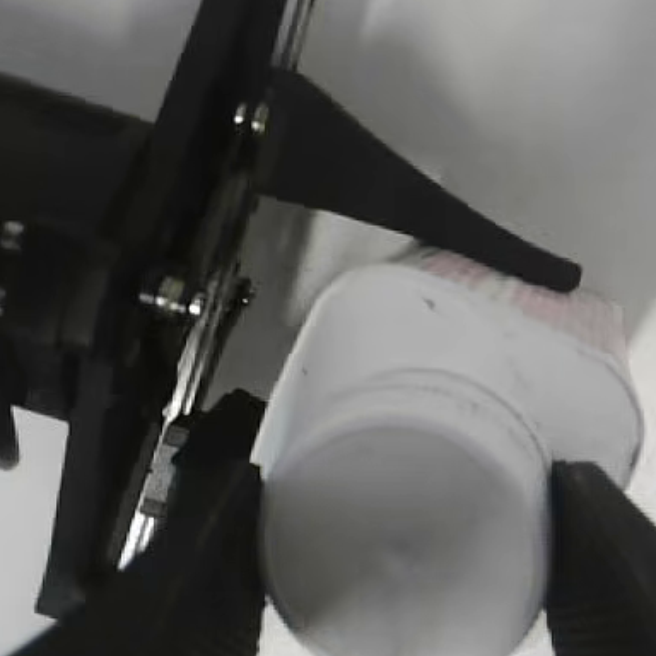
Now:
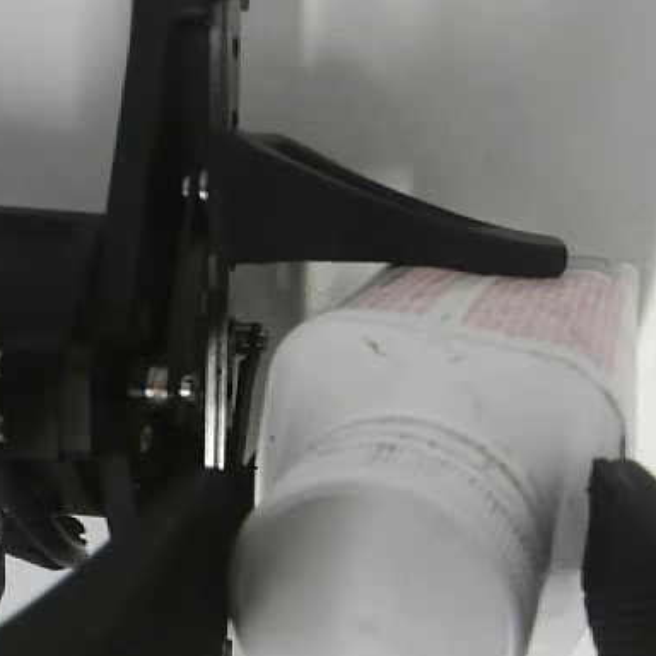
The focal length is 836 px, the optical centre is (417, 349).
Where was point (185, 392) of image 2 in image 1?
[195, 309]
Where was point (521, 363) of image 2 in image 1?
[566, 351]
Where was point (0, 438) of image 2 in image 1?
out of view
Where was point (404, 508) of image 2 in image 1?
[456, 451]
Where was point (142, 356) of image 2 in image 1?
[161, 265]
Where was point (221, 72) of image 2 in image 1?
[296, 19]
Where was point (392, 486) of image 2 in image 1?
[448, 428]
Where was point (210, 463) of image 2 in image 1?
[177, 403]
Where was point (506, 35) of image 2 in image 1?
[557, 67]
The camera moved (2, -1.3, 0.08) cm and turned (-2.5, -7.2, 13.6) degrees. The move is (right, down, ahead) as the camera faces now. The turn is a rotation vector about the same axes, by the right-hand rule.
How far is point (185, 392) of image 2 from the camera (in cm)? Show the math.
Same point in image 1: (195, 309)
Lens distortion: small
Without the rotation = (195, 309) rotated by (2.5, 7.2, -13.6) degrees = (296, 314)
Shift in x = 296 - 185 = 111 px
Pixels from centre = 296 - 417 = -121 px
Depth = (focal length * move right - pixels from centre * move ahead) / shift = (836 * 2 - (-121) * 0.08) / 111 = (1672 - (-9.68)) / 111 = 1681.68 / 111 = 15.2 cm
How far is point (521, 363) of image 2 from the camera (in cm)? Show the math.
Same point in image 1: (566, 351)
Lens distortion: small
Without the rotation = (566, 351) rotated by (2.5, 7.2, -13.6) degrees = (669, 265)
Shift in x = 669 - 521 = 148 px
Pixels from centre = 669 - 417 = 252 px
Depth = (focal length * move right - pixels from centre * move ahead) / shift = (836 * 2 - 252 * 0.08) / 148 = (1672 - 20.16) / 148 = 1651.84 / 148 = 11.2 cm
